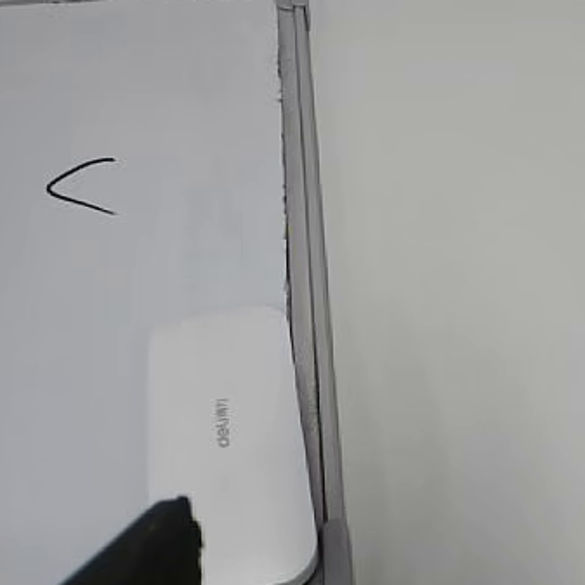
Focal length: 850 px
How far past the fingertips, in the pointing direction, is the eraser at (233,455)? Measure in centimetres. 20.0
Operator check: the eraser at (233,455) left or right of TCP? left
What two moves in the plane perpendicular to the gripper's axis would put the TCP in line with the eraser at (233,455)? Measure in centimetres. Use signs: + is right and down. [-6.3, 9.8]
